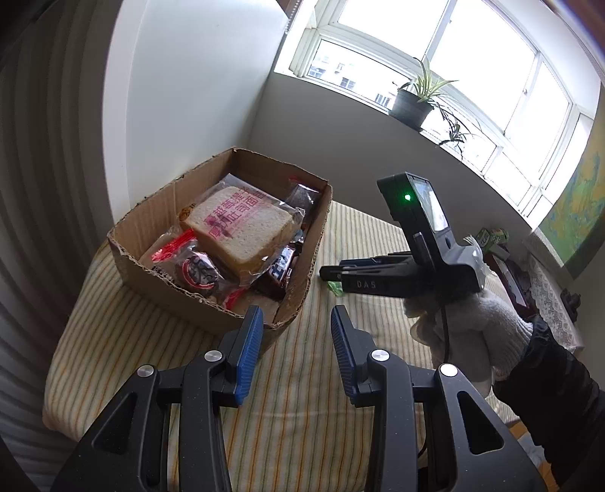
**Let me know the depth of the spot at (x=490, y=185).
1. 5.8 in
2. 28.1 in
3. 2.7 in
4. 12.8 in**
2

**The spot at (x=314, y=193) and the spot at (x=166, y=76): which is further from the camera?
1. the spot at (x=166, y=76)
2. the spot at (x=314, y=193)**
2

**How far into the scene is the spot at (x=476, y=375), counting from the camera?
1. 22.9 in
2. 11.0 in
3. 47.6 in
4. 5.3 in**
4

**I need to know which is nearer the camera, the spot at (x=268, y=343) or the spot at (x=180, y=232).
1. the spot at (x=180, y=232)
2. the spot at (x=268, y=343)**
2

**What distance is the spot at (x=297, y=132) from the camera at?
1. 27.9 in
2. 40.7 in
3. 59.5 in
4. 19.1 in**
1

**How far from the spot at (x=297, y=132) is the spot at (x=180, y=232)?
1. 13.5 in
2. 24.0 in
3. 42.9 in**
2

